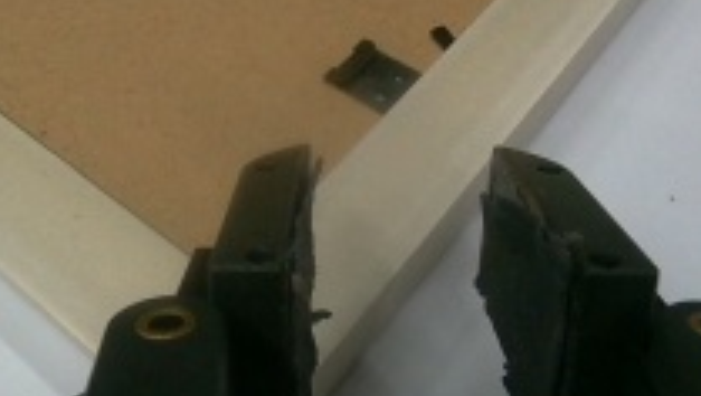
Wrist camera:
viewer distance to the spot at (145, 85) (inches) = 6.5
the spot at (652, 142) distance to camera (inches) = 6.6
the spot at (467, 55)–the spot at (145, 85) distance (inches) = 2.9
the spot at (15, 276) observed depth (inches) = 4.7
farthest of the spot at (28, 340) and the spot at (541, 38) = spot at (541, 38)
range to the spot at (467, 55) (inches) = 6.4
